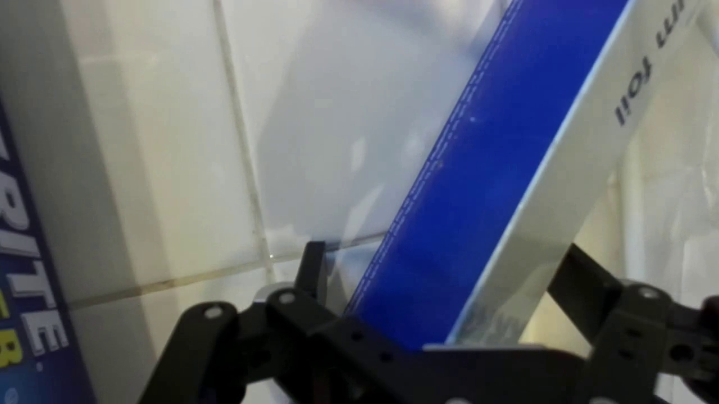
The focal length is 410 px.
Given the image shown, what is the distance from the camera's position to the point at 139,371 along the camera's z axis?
0.15 m

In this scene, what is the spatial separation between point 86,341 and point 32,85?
8.4 centimetres

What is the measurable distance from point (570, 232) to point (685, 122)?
0.14 m

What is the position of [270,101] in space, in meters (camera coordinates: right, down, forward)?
(-0.032, -0.036, 0.144)

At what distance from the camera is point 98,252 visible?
136 millimetres

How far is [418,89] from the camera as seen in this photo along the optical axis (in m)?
0.16

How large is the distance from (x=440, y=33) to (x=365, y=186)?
0.07m

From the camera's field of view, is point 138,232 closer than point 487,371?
No

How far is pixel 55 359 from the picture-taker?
118 millimetres

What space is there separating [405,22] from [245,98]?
6.7 cm

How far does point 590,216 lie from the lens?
20.7 cm

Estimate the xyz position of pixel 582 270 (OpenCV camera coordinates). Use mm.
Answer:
(72, 21, 135)

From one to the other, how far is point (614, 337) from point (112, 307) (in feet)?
0.49

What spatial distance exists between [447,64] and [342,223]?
0.251 feet

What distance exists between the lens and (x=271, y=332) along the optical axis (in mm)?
111

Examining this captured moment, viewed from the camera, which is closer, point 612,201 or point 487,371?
point 487,371

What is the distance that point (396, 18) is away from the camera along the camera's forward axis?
15.5 centimetres

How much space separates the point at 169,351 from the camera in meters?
0.09

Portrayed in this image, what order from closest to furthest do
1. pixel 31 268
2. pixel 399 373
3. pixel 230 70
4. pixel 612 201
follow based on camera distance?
pixel 399 373
pixel 31 268
pixel 230 70
pixel 612 201

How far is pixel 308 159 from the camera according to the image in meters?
0.15

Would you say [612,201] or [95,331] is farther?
[612,201]

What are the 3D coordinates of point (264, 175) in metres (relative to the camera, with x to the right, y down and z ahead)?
(-0.035, -0.011, 0.149)

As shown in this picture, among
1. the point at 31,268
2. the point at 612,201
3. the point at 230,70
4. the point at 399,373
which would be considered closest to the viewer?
the point at 399,373
